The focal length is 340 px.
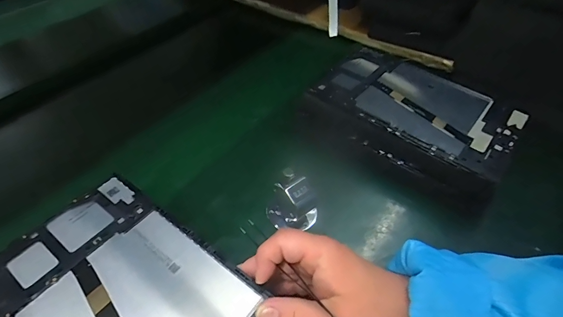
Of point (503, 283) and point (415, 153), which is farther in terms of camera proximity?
point (415, 153)

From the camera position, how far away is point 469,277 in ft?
0.810

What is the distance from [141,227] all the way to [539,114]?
0.574 m

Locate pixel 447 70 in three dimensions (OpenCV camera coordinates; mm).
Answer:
(263, -140, 546)

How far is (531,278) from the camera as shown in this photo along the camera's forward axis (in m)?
0.257

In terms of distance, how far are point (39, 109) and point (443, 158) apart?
89.1 cm

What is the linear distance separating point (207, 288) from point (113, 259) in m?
0.084

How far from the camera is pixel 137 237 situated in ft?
0.975

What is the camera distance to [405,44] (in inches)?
22.73

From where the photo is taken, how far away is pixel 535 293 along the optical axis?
0.806 ft

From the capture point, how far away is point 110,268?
27.8 cm

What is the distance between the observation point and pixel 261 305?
0.809 ft

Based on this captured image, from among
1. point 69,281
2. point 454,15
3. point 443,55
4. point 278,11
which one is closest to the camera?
point 69,281

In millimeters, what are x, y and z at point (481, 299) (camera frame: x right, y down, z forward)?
(138, 97, 237)

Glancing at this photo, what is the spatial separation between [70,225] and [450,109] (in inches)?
18.44

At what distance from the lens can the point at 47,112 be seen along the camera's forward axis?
0.838 metres

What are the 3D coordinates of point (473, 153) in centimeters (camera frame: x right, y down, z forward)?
(20.8, -0.6, 37.2)

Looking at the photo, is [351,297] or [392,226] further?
[392,226]

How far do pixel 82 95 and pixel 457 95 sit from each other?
33.19 inches

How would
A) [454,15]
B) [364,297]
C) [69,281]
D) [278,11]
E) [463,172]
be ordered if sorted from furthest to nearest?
[278,11]
[454,15]
[463,172]
[69,281]
[364,297]

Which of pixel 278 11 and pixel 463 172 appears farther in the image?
pixel 278 11

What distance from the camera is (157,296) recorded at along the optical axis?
0.877ft

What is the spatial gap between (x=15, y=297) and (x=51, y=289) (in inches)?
0.99
